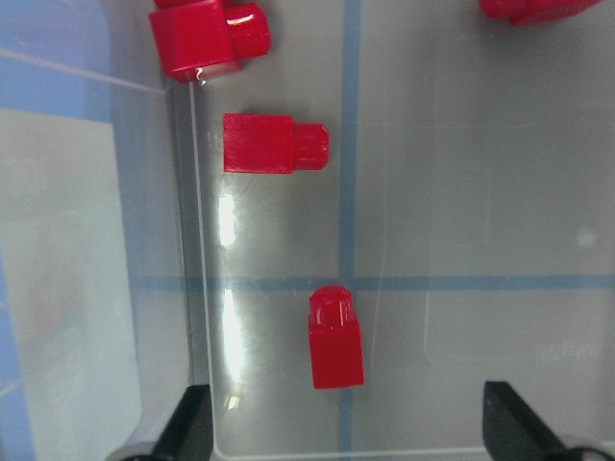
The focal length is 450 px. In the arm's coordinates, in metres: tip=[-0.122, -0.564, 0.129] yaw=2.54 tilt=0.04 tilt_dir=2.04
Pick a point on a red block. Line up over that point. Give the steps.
Red block: pixel (336, 350)
Where the gripper would land: (326, 307)
Gap right in the image ≈ 0.004 m
Gap up in the image ≈ -0.024 m
Image right, in the arm's axes = (cos(yaw), sin(yaw)) = (cos(2.54), sin(2.54)) = (-0.824, 0.566)
Image up, in the arm's axes = (-sin(yaw), cos(yaw)) = (-0.566, -0.824)
Move = gap right × image right + gap up × image up = 0.004 × (-0.824, 0.566) + (-0.024) × (-0.566, -0.824) = (0.010, 0.022) m
Goal = tip + move = (-0.122, -0.564) + (0.010, 0.022) = (-0.112, -0.542) m
Distance to move = √(0.010² + 0.022²) = 0.024 m
Lined up already (within 0.02 m)? 0.024 ≥ 0.02, so no
